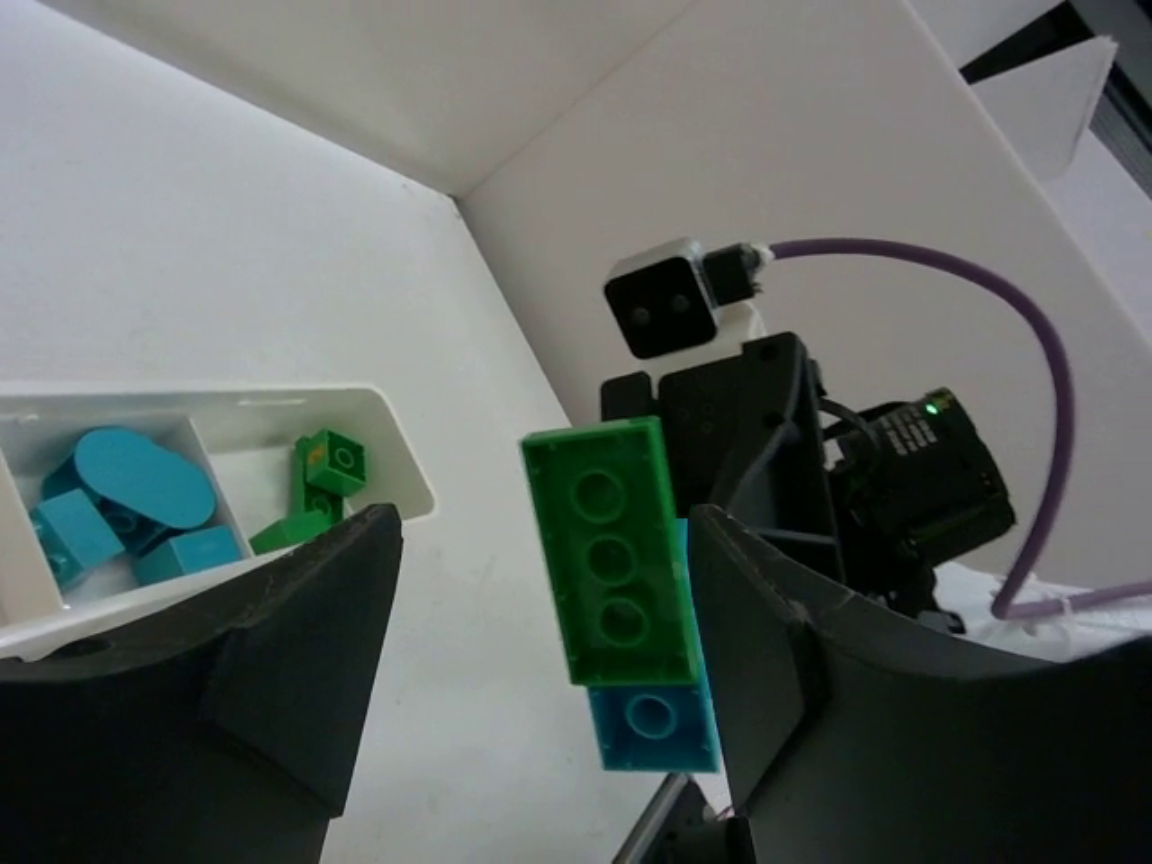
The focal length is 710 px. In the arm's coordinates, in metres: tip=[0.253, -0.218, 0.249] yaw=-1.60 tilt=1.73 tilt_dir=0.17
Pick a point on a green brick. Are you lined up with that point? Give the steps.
Green brick: pixel (598, 477)
Going straight down, the gripper lands at: (13, 858)
Offset right in the image: about 0.008 m
Offset up in the image: about 0.015 m
Image right, in the arm's axes = (cos(yaw), sin(yaw)) = (cos(-1.60), sin(-1.60)) = (-0.029, -1.000)
Image up, in the arm's axes = (-sin(yaw), cos(yaw)) = (1.000, -0.029)
Move = offset right * image right + offset up * image up = 0.008 * (-0.029, -1.000) + 0.015 * (1.000, -0.029) = (0.015, -0.008) m
Goal = tip + move = (0.253, -0.218) + (0.015, -0.008) = (0.268, -0.226) m
Length of the move = sqrt(0.015^2 + (-0.008)^2) = 0.017 m
Lined up (within 0.02 m)? 0.017 < 0.02, so yes
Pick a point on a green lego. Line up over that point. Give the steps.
Green lego: pixel (337, 459)
Going straight down, the gripper lands at: (13, 858)
Offset right in the image: about 0.032 m
Offset up in the image: about 0.227 m
Image right, in the arm's axes = (cos(yaw), sin(yaw)) = (cos(-1.60), sin(-1.60)) = (-0.029, -1.000)
Image up, in the arm's axes = (-sin(yaw), cos(yaw)) = (1.000, -0.029)
Move = offset right * image right + offset up * image up = 0.032 * (-0.029, -1.000) + 0.227 * (1.000, -0.029) = (0.226, -0.039) m
Goal = tip + move = (0.253, -0.218) + (0.226, -0.039) = (0.479, -0.257) m
Length of the move = sqrt(0.226^2 + (-0.039)^2) = 0.229 m
Lined up before moving (within 0.02 m)? 0.229 >= 0.02, so no
